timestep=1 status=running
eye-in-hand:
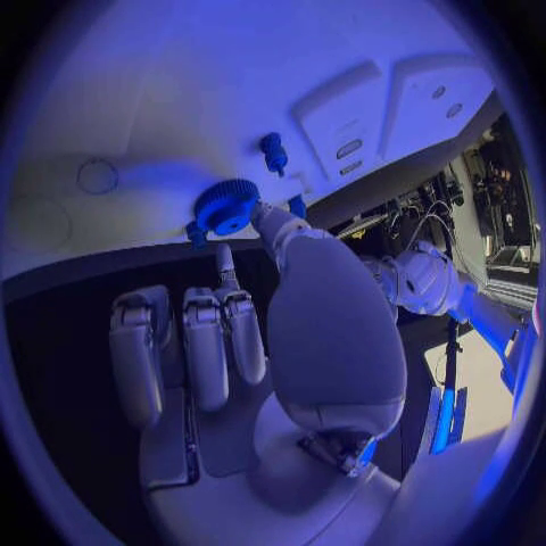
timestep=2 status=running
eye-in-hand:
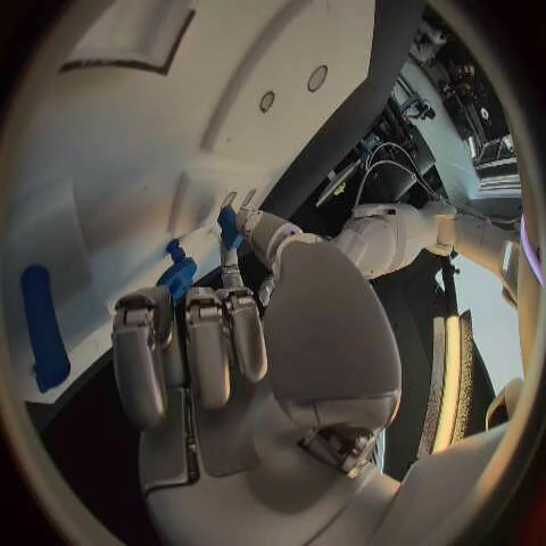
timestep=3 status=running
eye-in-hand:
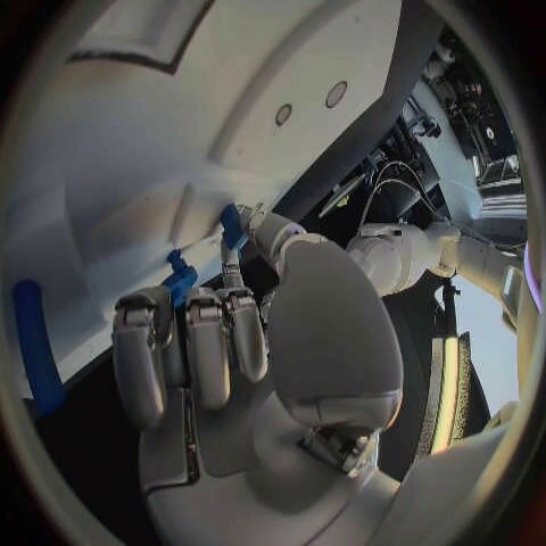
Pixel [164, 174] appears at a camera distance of 6.2 centimeters.
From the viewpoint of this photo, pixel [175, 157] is 6.0 centimeters away.
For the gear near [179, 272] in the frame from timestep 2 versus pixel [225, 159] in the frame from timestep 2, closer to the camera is pixel [225, 159] in the frame from timestep 2.
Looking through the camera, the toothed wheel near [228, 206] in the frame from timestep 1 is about 11.8 centimeters away.
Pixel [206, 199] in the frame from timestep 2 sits 11.7 centimeters from the camera.
